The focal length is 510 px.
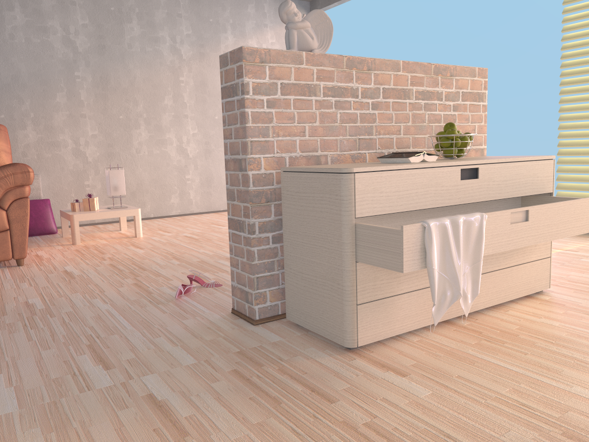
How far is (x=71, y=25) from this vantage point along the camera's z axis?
15.9 feet

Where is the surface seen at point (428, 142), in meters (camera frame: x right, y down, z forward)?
(0.64, -0.37, 2.43)

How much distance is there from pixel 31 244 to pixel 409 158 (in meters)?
3.40

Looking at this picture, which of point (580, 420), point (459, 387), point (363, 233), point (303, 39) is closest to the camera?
point (580, 420)

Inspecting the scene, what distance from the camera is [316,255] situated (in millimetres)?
1786

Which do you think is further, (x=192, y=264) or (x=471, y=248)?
(x=192, y=264)

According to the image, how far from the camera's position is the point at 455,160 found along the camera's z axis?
6.67 ft

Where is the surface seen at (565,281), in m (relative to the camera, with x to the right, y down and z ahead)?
(1.31, 0.29, 2.46)

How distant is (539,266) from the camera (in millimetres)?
2235

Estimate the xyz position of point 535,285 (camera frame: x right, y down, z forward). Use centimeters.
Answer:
(105, 28, 223)

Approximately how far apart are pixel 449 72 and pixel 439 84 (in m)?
0.09

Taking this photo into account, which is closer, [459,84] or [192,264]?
[459,84]

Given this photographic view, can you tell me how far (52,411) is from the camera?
1.38m

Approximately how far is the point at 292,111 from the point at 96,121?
12.0ft

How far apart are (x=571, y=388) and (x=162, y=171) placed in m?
4.71

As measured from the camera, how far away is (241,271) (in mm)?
2057

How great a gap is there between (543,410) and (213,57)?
5.16 m

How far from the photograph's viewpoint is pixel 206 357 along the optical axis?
67.1 inches

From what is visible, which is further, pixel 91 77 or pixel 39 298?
pixel 91 77

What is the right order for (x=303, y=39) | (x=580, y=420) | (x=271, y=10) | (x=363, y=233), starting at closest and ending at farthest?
(x=580, y=420)
(x=363, y=233)
(x=303, y=39)
(x=271, y=10)

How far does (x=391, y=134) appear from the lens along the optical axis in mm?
2298

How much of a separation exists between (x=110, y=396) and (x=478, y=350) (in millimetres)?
1155

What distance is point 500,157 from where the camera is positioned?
87.4 inches
